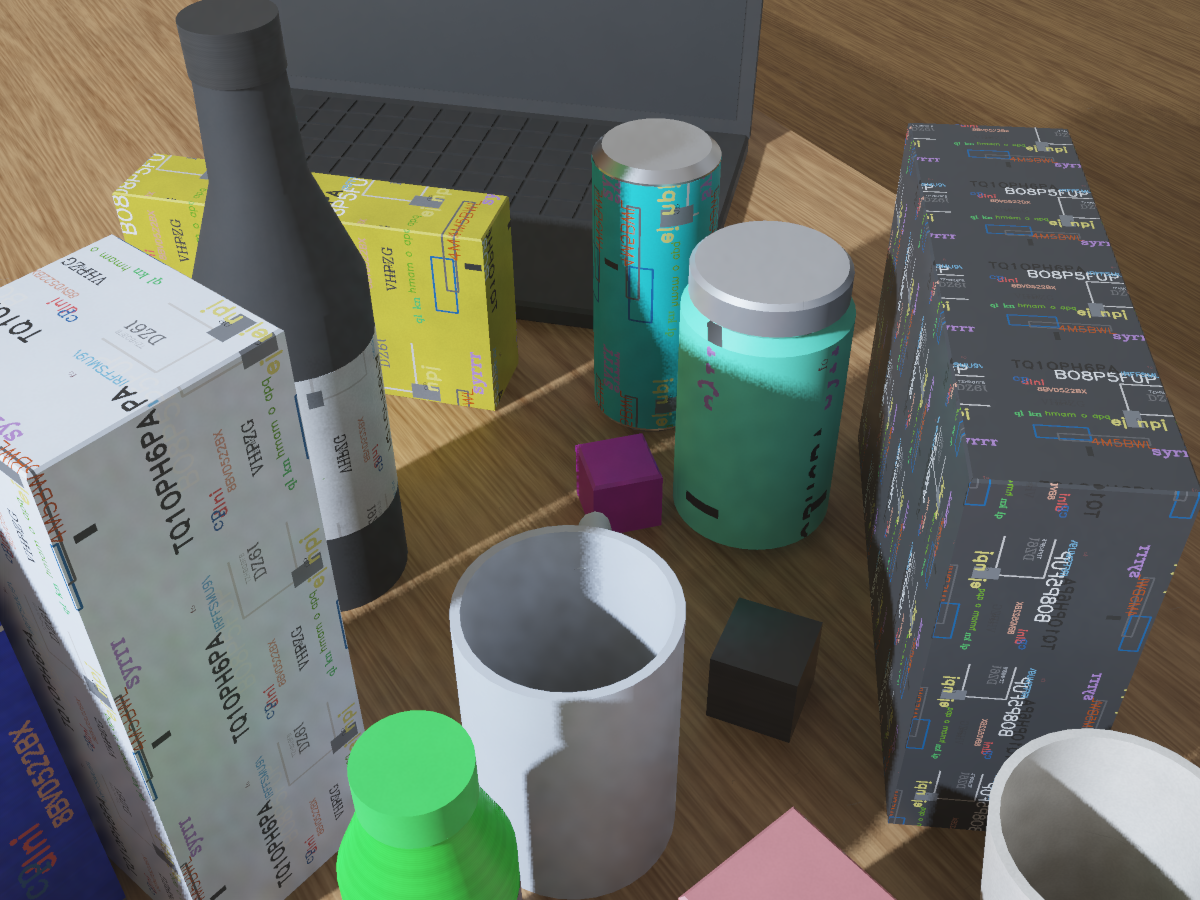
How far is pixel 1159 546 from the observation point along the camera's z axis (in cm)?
34.7

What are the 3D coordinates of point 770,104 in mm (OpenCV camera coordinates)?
(298, -603, 2269)

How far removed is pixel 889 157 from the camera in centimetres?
212.0

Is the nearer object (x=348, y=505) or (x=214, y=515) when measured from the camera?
(x=214, y=515)

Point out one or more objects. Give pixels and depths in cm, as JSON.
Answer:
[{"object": "can", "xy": [646, 260], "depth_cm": 53.5}, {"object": "mug", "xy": [581, 746], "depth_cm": 36.8}]

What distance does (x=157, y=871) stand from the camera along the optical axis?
39.3 centimetres

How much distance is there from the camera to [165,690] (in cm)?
33.4

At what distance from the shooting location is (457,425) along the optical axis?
0.604 m

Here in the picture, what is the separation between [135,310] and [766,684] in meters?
0.246

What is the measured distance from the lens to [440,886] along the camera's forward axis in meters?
0.310

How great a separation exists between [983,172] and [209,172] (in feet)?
0.870

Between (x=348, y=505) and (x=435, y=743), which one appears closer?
(x=435, y=743)

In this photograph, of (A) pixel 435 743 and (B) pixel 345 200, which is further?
(B) pixel 345 200

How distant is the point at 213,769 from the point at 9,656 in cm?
6.3

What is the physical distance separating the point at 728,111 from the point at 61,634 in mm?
572

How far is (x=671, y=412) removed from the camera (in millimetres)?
589

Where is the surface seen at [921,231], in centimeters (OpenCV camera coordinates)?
(11.0, -7.5, 44.5)

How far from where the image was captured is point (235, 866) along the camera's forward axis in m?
0.391
